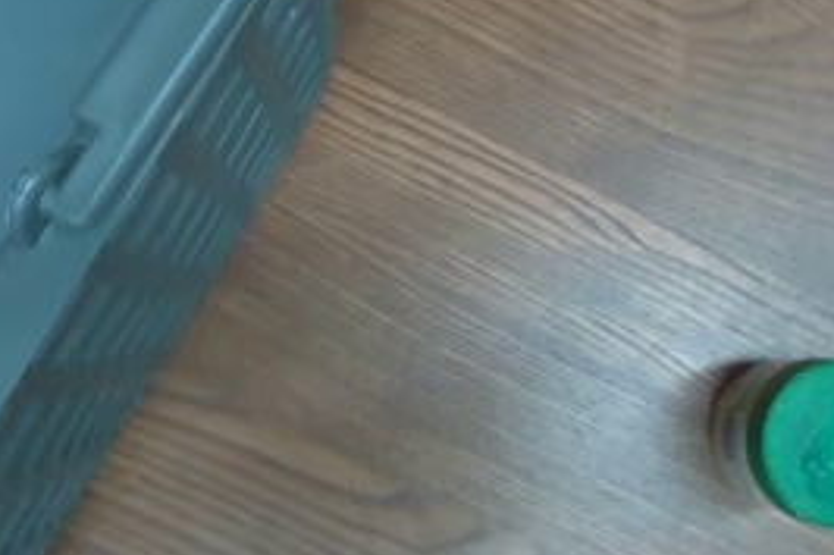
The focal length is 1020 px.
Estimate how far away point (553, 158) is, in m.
0.48
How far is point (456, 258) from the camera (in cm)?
47.4
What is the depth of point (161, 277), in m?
0.35
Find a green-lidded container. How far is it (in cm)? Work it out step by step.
Location: (813, 418)
Opposite edges: (818, 362), (818, 525)
Size in pixels = 525 - 362 = 163 px
Physical size ≈ 6.3 cm
Depth = focal length * physical size / size in pixels = 1020 * 6.3 / 163 = 39.4 cm
